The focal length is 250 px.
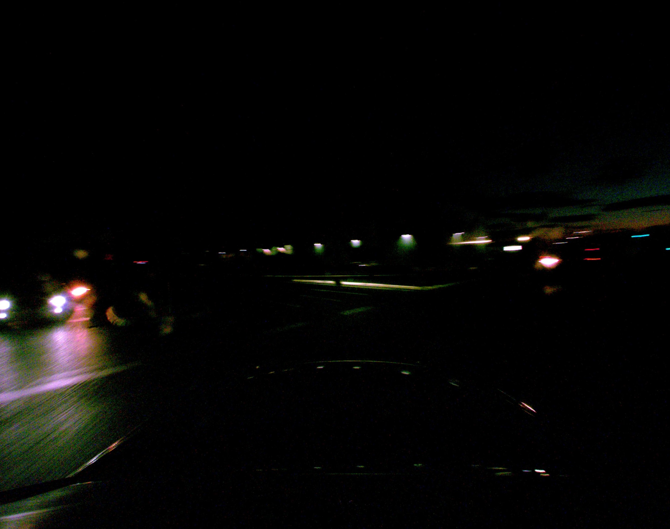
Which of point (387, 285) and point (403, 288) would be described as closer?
point (403, 288)

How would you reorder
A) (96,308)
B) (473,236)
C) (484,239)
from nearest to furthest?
(96,308), (473,236), (484,239)

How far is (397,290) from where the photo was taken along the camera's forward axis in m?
13.1

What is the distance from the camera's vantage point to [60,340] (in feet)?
20.6

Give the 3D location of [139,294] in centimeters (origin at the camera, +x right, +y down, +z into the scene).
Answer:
(-1340, 211, 1678)

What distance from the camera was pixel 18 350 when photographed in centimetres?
569

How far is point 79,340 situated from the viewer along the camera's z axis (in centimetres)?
628

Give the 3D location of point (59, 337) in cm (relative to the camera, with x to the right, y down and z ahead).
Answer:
(-765, 201, 683)

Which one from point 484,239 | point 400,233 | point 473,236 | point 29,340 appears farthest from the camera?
point 484,239

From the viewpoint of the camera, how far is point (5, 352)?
18.4ft

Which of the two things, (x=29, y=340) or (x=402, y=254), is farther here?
(x=402, y=254)

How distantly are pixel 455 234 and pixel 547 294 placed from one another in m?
36.9

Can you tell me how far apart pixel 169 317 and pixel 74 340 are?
2.15 m

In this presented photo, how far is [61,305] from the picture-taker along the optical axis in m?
9.49

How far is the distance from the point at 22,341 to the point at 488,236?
76.0m

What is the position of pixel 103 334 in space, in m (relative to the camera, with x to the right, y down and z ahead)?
(-6.47, 1.92, 6.85)

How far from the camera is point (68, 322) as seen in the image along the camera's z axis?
914 cm

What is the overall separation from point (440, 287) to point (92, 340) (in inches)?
547

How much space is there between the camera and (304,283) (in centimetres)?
1837

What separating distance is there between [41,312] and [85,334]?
165 inches

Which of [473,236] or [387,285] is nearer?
[387,285]

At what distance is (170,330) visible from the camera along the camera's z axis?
6.85m

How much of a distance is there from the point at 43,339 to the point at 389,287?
43.1ft
